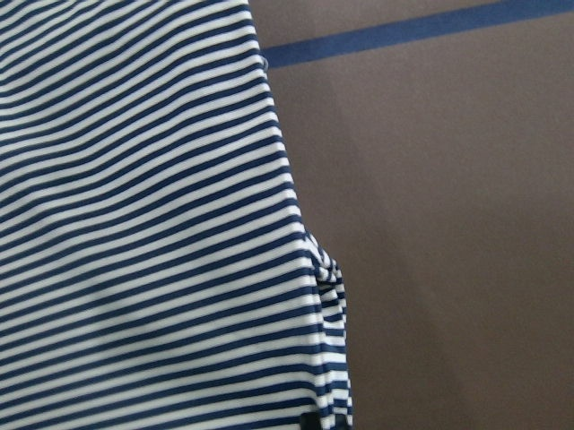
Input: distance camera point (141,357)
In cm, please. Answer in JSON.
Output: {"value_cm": 16}
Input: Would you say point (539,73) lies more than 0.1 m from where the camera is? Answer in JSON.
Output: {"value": true}
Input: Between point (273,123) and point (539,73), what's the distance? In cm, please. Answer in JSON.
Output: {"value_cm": 11}
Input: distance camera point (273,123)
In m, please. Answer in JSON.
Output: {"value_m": 0.15}
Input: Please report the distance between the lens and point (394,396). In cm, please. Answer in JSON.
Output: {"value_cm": 17}
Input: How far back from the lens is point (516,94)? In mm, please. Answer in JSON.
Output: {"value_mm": 173}
